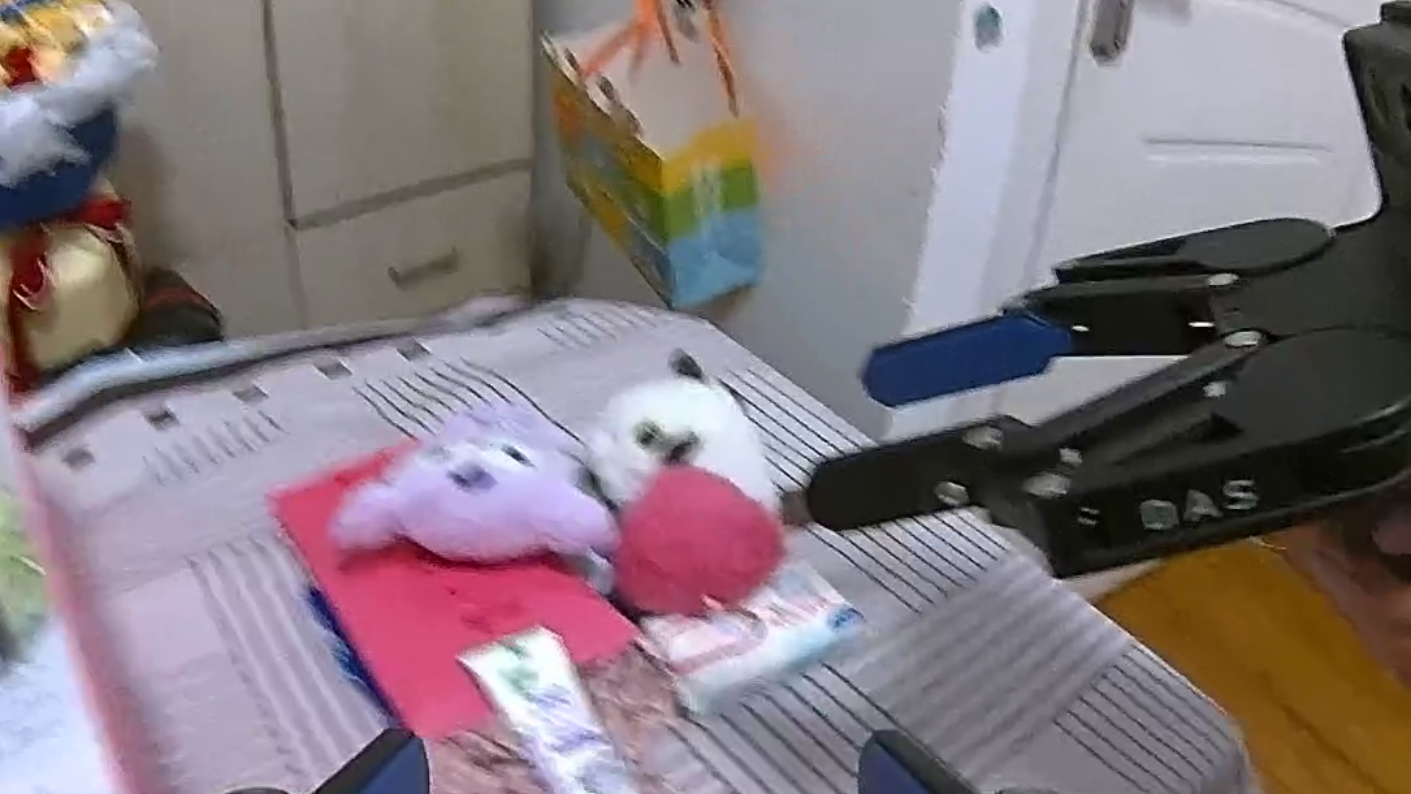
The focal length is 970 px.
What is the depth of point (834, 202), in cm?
83.1
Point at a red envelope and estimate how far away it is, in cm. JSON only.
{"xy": [412, 607], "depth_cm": 36.0}
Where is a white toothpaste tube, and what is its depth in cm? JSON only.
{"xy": [528, 678], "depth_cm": 32.1}
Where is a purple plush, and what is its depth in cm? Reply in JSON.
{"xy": [492, 490], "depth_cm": 36.0}
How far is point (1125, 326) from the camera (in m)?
0.23
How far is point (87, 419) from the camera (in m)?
0.49
